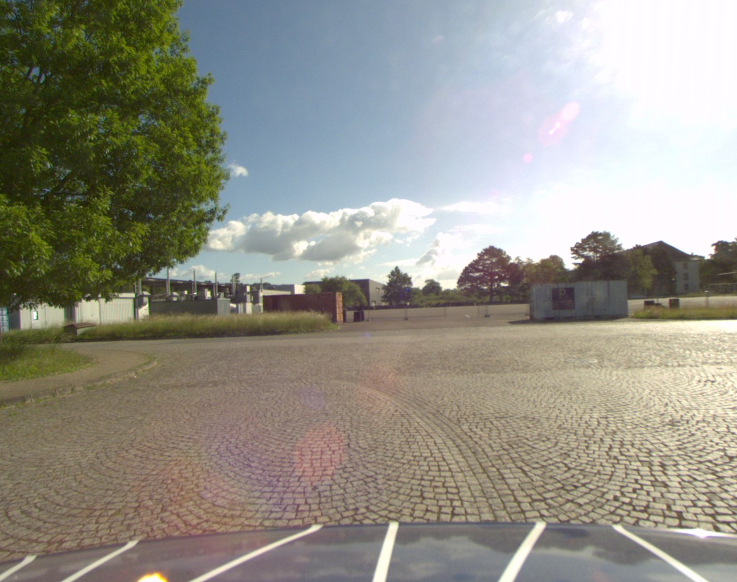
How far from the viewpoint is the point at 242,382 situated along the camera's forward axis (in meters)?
9.79

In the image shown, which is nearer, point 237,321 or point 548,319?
point 548,319

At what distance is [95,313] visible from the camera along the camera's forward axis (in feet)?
176

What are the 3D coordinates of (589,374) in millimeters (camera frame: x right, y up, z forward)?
(4385, -1648, 8266)

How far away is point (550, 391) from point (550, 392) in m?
0.09

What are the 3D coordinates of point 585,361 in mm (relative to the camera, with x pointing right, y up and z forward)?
(5126, -1659, 9851)

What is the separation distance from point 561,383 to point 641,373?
1.94m

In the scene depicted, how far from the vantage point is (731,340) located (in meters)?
12.0

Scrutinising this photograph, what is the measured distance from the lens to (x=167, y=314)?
3424 centimetres

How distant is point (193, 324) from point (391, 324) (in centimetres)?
1342

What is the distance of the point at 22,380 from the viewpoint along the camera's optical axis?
1022 centimetres

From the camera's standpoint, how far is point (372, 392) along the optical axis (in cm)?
806

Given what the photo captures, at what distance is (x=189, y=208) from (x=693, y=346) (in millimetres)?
16076

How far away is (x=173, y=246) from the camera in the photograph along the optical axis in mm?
16173

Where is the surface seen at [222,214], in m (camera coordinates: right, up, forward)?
(-4.70, 2.47, 14.64)

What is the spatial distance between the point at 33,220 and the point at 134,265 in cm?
420

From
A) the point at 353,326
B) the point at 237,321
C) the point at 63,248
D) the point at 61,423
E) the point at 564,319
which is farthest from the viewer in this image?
the point at 353,326

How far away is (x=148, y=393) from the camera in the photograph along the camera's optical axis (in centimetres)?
901

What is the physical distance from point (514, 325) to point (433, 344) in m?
10.3

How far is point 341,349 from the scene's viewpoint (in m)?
16.1

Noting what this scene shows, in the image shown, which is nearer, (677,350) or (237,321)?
(677,350)

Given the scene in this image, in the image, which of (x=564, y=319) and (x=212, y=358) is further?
(x=564, y=319)

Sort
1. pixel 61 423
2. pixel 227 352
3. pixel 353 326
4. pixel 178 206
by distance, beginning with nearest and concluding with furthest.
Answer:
pixel 61 423 → pixel 178 206 → pixel 227 352 → pixel 353 326
